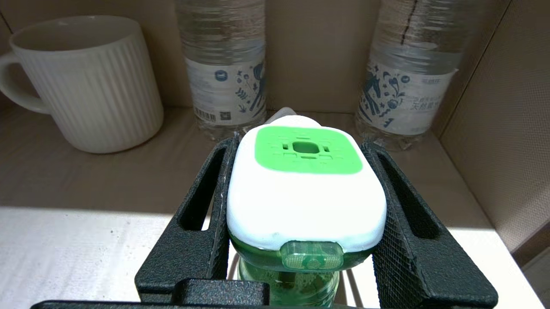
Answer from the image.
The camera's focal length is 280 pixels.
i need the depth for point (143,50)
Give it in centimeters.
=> 22.7 cm
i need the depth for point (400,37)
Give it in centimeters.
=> 20.0 cm
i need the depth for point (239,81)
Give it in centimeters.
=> 21.4 cm
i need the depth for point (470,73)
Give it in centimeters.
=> 22.7 cm
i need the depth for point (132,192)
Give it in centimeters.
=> 21.2 cm
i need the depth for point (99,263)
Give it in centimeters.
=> 17.3 cm
